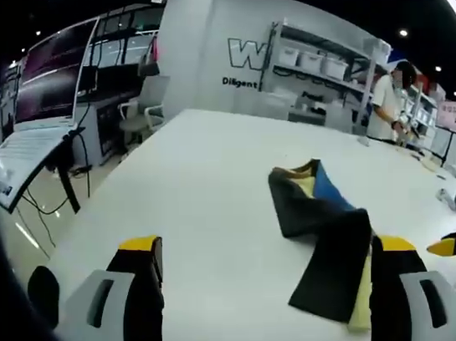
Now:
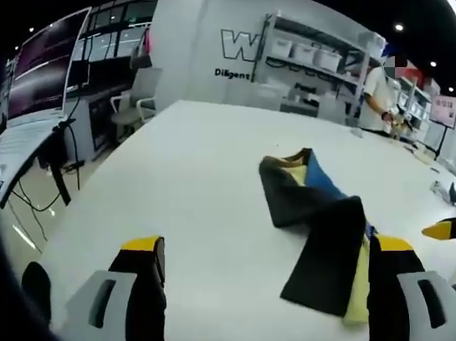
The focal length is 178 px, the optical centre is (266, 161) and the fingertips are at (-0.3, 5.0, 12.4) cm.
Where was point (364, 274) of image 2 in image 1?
[368, 280]
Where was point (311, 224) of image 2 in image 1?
[319, 234]
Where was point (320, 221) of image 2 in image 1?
[327, 232]
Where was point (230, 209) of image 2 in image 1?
[240, 219]
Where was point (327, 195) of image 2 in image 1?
[335, 207]
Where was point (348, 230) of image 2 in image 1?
[354, 241]
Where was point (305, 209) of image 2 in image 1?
[313, 220]
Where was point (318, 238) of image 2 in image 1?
[325, 249]
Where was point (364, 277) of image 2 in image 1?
[368, 282]
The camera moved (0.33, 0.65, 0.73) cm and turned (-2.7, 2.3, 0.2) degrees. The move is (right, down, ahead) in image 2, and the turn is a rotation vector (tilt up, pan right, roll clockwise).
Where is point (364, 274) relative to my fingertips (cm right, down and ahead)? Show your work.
In image 1: (368, 280)
Lens distortion: too large to triangulate
Depth by eye ≈ 19.0 cm
Right of the camera ≈ 14.2 cm
Down from the camera ≈ 16.5 cm
Offset = (right, down, depth) − fingertips = (14.2, 16.5, 19.0) − (-0.3, 5.0, 12.4) = (14.5, 11.5, 6.6) cm
Between the fingers? no
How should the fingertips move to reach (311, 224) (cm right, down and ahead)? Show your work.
In image 1: (319, 234)
Lens distortion: small
Without the rotation = (319, 234) rotated by (2.7, -2.3, -0.2) degrees = (311, 223)
Parallax in y = 223 − 224 = -1 px, too small to triangulate
Depth by eye ≈ 27.1 cm
Right of the camera ≈ 7.3 cm
Down from the camera ≈ 10.4 cm
Offset = (right, down, depth) − fingertips = (7.3, 10.4, 27.1) − (-0.3, 5.0, 12.4) = (7.6, 5.4, 14.7) cm
Between the fingers? no
